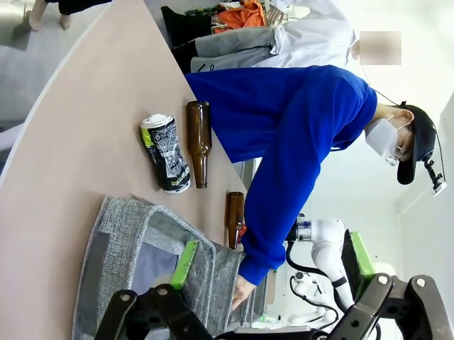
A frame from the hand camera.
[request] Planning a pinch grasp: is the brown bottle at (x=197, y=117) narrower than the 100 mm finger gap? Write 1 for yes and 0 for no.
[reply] 1
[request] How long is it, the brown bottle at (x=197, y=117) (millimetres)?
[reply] 190 mm
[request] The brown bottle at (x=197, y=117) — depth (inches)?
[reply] 21 in
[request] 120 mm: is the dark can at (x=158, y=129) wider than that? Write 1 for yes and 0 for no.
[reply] 0
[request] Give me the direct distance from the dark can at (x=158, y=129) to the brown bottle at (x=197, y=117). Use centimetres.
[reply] 17 cm
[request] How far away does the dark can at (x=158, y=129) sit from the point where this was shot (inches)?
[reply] 15 in
